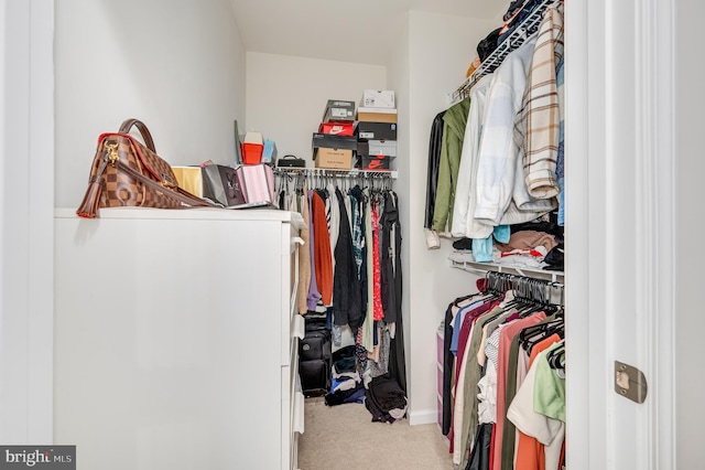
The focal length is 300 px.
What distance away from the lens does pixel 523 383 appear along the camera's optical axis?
974mm

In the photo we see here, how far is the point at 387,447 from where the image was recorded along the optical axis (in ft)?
5.53

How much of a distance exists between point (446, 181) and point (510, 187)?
44 cm

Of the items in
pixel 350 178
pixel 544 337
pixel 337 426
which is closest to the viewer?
pixel 544 337

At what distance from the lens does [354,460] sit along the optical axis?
5.18 ft

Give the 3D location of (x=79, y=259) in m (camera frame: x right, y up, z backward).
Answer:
(-0.53, -0.05, -0.58)

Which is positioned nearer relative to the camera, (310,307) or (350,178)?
(310,307)

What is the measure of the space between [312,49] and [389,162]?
3.60ft

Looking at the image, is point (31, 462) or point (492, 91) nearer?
point (31, 462)

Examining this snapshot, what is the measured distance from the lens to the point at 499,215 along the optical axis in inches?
48.9

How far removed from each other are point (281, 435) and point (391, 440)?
1381 mm

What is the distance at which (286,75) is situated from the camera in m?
2.47

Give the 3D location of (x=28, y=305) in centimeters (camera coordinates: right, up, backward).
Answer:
(-51, -11, -47)

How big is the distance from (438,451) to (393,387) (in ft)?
1.45

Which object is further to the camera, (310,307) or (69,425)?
(310,307)

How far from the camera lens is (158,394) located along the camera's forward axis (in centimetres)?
60

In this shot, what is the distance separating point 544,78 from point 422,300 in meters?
1.33

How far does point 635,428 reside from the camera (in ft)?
1.30

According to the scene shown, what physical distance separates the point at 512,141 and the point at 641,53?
91 cm

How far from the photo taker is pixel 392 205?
210cm

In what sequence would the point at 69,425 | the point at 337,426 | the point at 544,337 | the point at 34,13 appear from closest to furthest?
the point at 34,13 < the point at 69,425 < the point at 544,337 < the point at 337,426

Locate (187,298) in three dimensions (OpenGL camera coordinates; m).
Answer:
(-0.34, -0.13, -0.62)

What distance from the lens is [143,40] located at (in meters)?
1.00
